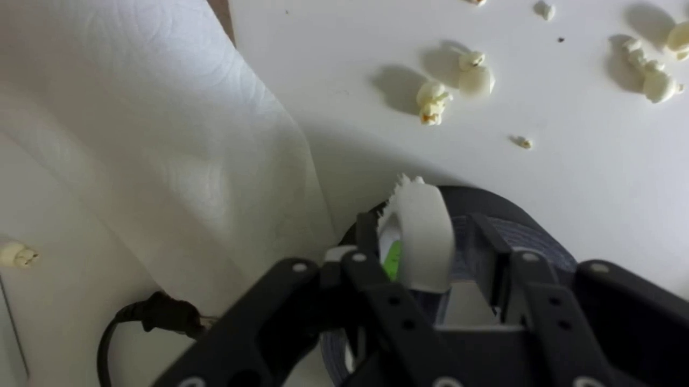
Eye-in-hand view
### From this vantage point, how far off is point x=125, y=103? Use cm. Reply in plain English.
Point x=125, y=103 sits 19.6cm from the camera.

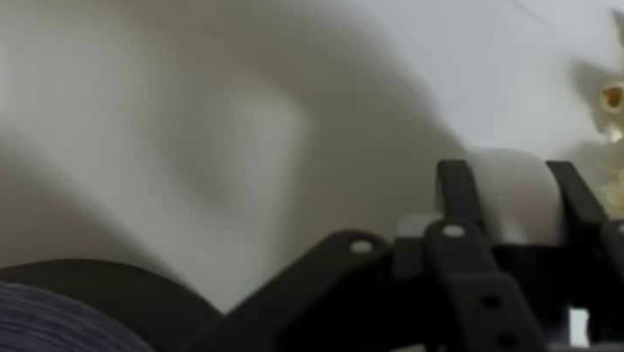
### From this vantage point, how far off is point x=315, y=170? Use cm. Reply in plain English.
Point x=315, y=170 sits 20.6cm from the camera.

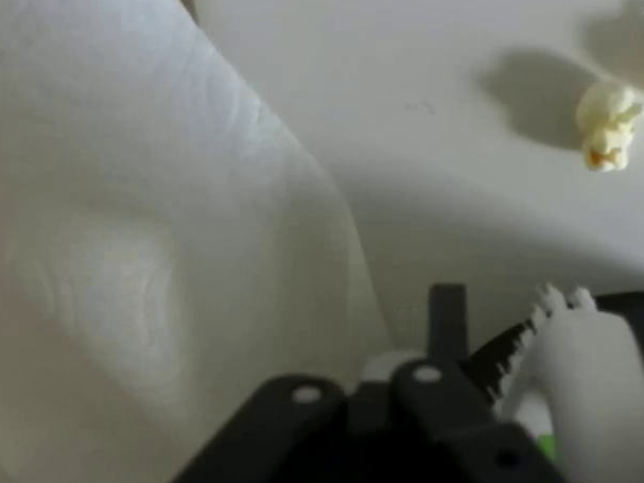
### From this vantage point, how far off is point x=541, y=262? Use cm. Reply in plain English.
Point x=541, y=262 sits 21.8cm from the camera.

